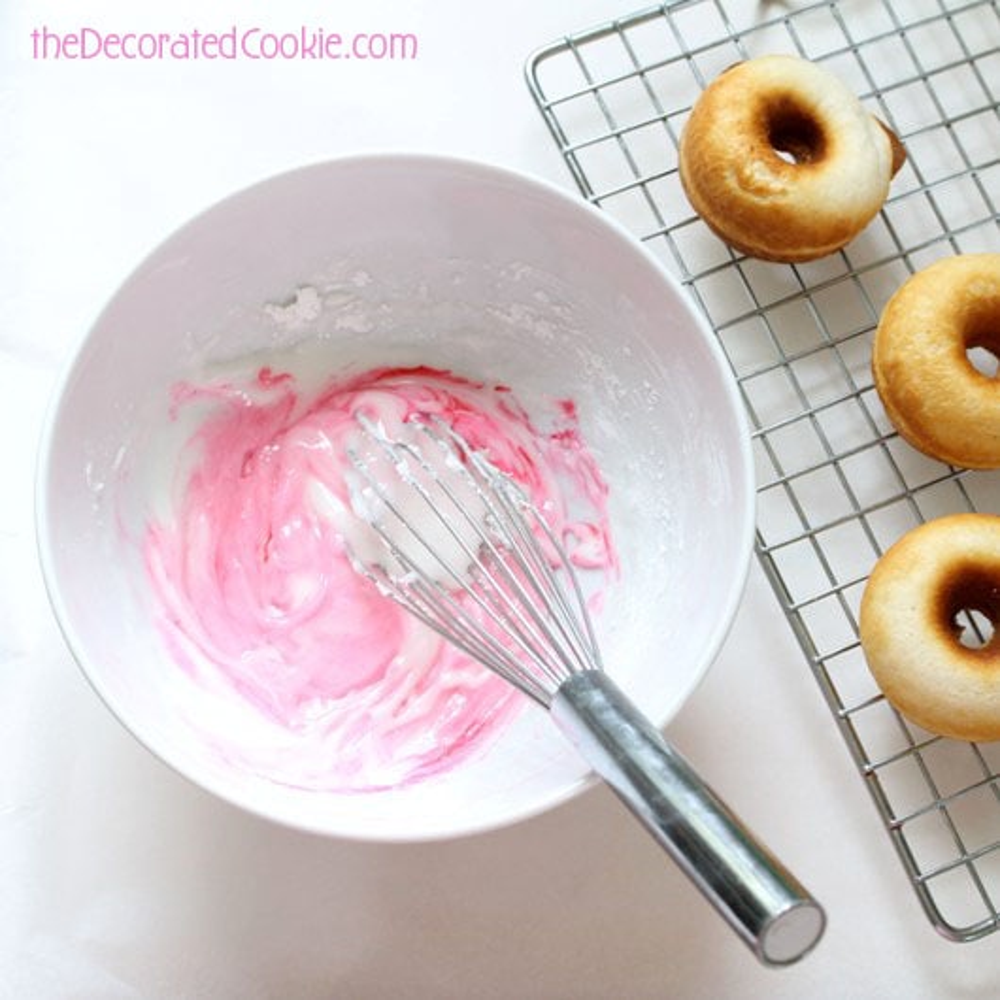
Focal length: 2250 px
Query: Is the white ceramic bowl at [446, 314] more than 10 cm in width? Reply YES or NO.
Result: YES
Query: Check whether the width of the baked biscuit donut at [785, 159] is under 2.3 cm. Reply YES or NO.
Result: NO
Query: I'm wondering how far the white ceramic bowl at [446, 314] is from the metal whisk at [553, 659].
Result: I get 9.5 cm.
